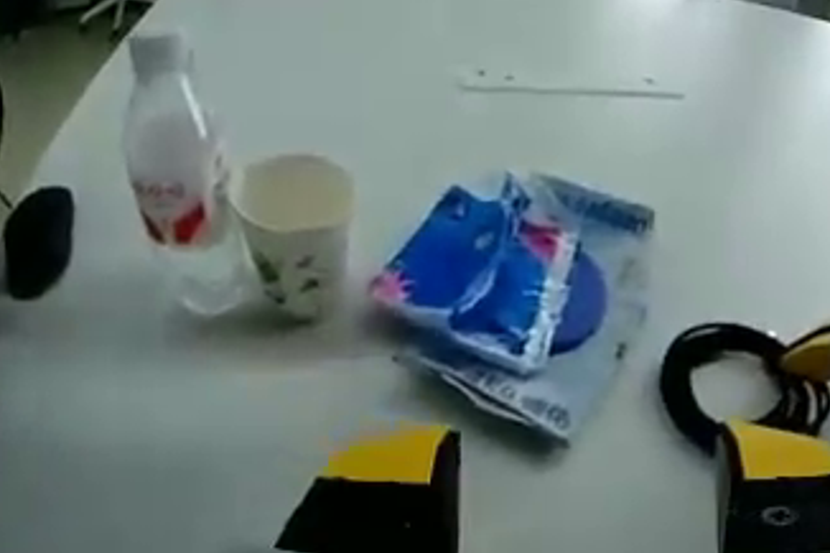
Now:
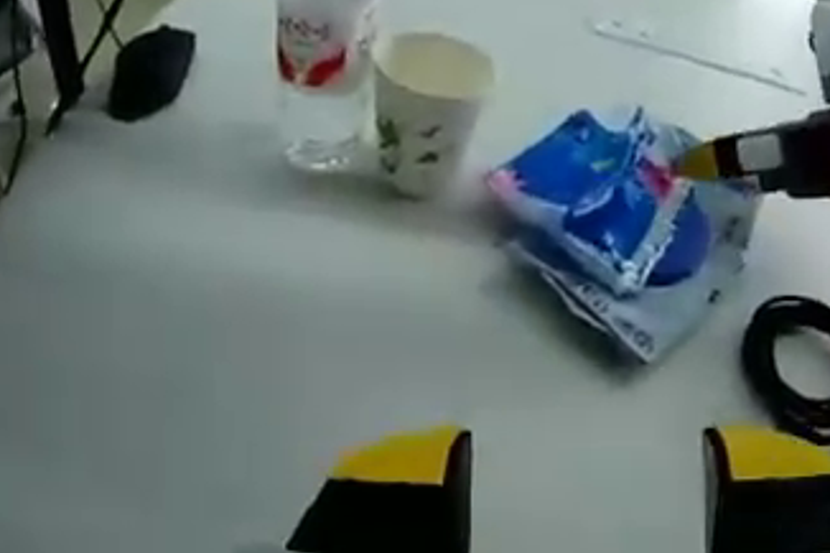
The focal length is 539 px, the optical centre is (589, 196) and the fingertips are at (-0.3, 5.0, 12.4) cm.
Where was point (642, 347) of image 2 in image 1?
[557, 423]
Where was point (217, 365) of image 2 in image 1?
[172, 531]
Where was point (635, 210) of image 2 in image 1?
[524, 282]
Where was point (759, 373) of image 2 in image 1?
[682, 413]
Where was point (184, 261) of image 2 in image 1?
[115, 434]
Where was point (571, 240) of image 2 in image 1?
[463, 337]
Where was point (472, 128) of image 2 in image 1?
[346, 245]
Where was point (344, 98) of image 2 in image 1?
[216, 245]
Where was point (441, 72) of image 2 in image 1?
[302, 204]
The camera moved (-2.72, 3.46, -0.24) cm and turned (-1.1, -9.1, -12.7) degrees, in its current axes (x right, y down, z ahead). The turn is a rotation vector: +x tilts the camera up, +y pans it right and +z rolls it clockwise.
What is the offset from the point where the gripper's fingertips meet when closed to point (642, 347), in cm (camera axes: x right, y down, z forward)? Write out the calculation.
Same point in image 1: (557, 423)
Lens distortion: too large to triangulate
Depth: about 26.5 cm
Right of the camera: about 2.7 cm
Down from the camera: about 7.6 cm
Offset = (right, down, depth) - fingertips = (2.7, 7.6, 26.5) - (-0.3, 5.0, 12.4) = (3.0, 2.6, 14.1) cm
Between the fingers? no
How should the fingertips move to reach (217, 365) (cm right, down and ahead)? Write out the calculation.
Same point in image 1: (172, 531)
Lens distortion: too large to triangulate
Depth: about 19.4 cm
Right of the camera: about -17.0 cm
Down from the camera: about 7.7 cm
Offset = (right, down, depth) - fingertips = (-17.0, 7.7, 19.4) - (-0.3, 5.0, 12.4) = (-16.7, 2.7, 7.0) cm
Between the fingers? no
